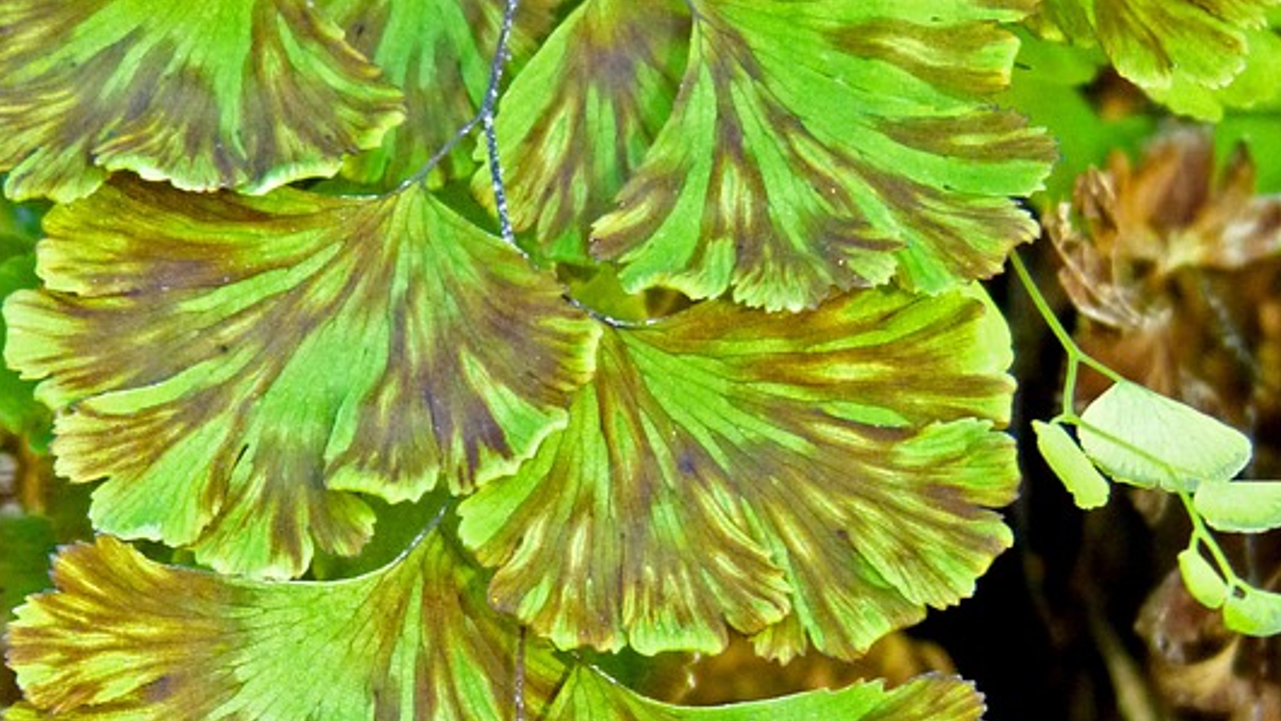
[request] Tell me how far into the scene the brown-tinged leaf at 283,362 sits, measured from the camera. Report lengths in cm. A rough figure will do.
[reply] 14 centimetres
